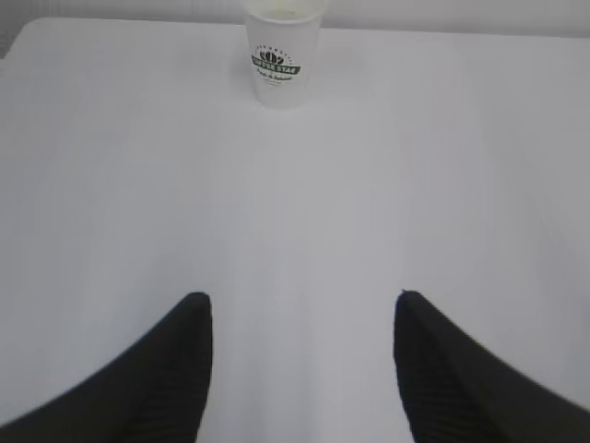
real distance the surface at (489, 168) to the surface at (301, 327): 268 mm.
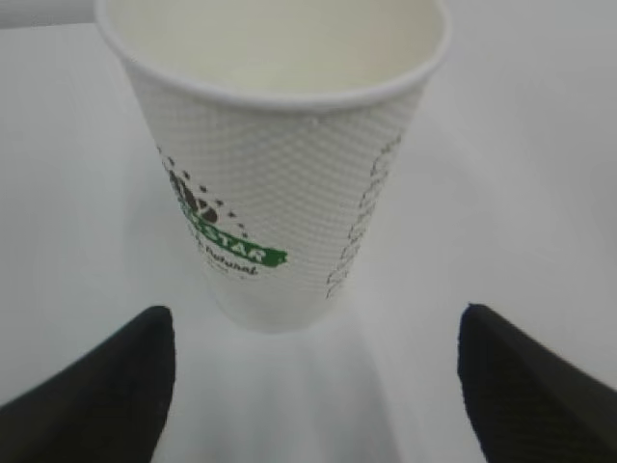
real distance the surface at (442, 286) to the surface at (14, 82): 286 mm.
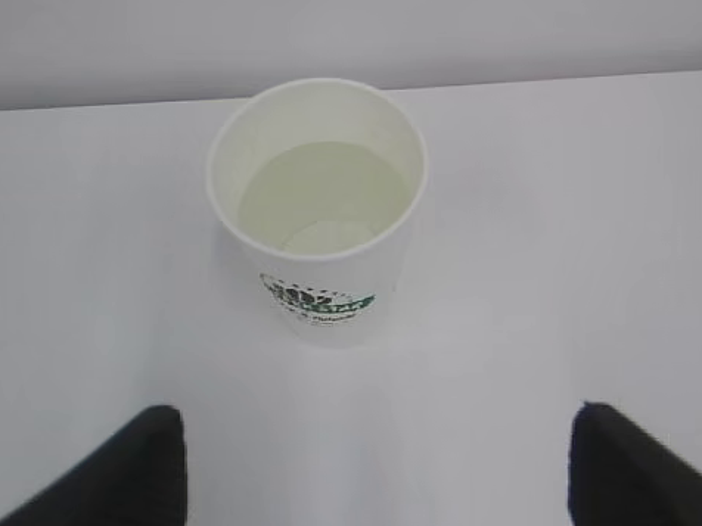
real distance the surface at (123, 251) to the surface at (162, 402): 96 mm.
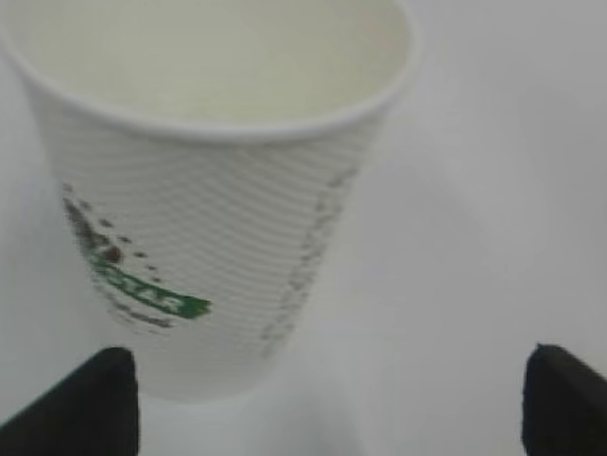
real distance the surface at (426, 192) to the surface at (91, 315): 141 mm.
